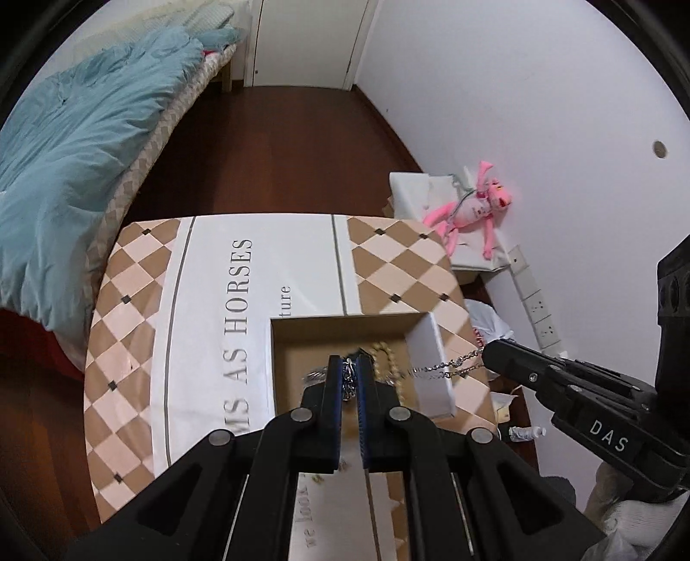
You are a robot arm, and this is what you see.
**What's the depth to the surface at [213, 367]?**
Roughly 268 millimetres.

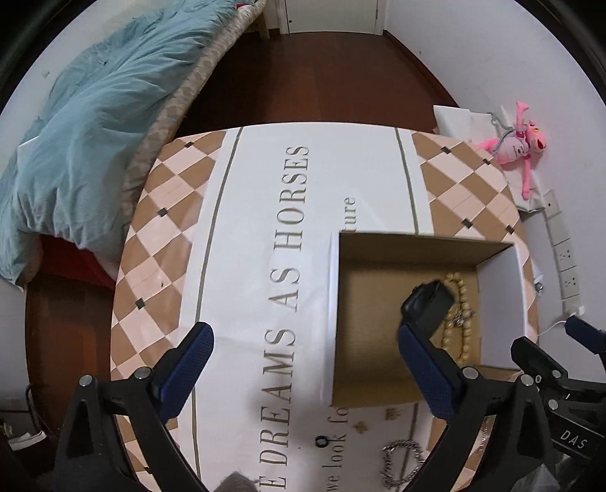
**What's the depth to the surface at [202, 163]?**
Roughly 278 millimetres.

